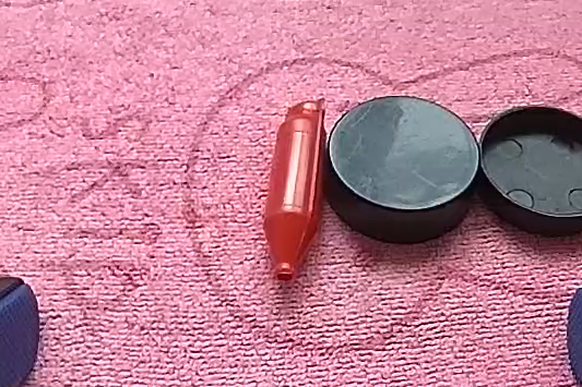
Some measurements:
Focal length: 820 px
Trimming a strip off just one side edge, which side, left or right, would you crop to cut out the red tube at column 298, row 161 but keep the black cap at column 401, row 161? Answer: left
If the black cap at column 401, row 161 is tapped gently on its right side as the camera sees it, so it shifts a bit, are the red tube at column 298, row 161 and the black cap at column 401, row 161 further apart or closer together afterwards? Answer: closer together
